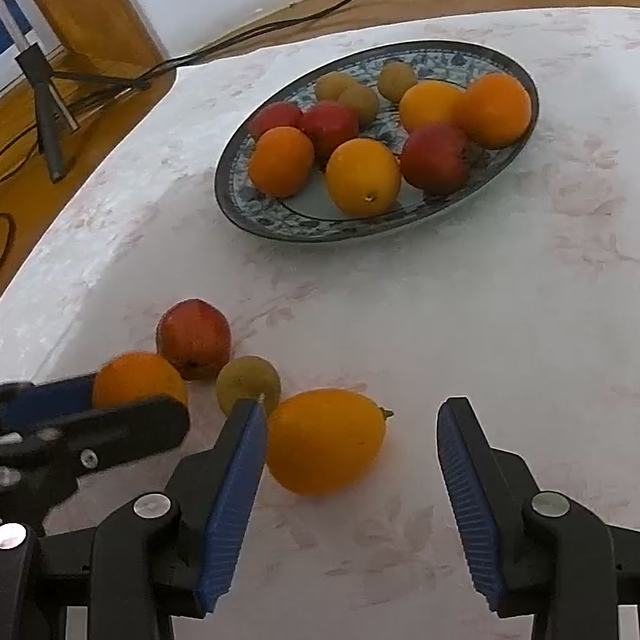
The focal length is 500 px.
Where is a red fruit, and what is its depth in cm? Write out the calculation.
Pixel: (432, 162)
Endpoints: (435, 123), (435, 194)
Apparent size = 194 - 123 = 71 px
Actual size ~ 3.0 cm
Depth = focal length * actual size / apparent size = 500 * 3.0 / 71 = 21.1 cm
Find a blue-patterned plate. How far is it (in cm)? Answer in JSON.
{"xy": [306, 217], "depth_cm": 23.4}
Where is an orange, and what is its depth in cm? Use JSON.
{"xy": [495, 111], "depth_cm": 19.3}
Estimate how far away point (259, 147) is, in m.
0.235
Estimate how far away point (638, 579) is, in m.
0.061
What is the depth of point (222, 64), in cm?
43.9
